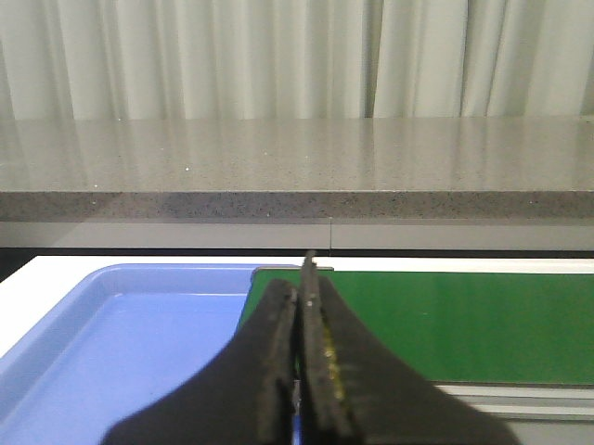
Checking the belt at x=446, y=324 against the blue tray at x=129, y=335, the one with less depth is the belt.
Checking the spot at pixel x=426, y=222 against the spot at pixel x=326, y=31, the one with less depth is the spot at pixel x=426, y=222.
Between the spot at pixel x=284, y=208 and the spot at pixel x=211, y=88, the one that lies farther from the camera is the spot at pixel x=211, y=88.
Given the spot at pixel x=562, y=361 and the spot at pixel x=457, y=254, the farther one from the lens is the spot at pixel x=457, y=254.
